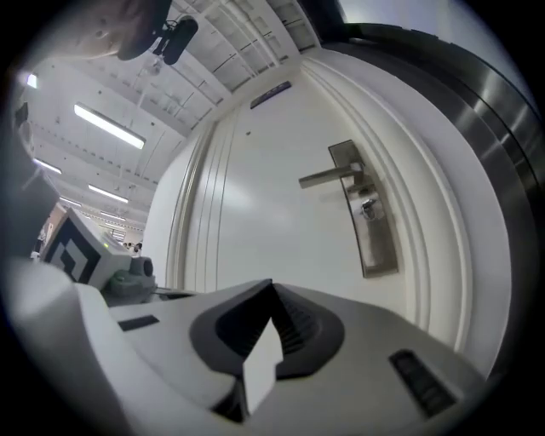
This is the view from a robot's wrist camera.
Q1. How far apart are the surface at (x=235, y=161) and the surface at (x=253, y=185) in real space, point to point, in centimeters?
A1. That's roughly 20.6 cm.

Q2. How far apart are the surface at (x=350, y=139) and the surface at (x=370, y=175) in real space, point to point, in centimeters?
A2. That's roughly 12.7 cm.

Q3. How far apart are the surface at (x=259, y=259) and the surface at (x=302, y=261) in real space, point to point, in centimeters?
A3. That's roughly 11.9 cm.

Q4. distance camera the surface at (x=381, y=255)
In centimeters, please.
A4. Somewhere near 18.5 cm.

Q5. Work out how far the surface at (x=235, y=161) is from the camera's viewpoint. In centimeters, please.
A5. That's 53.9 cm.

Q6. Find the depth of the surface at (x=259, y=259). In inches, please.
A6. The depth is 13.0 in.

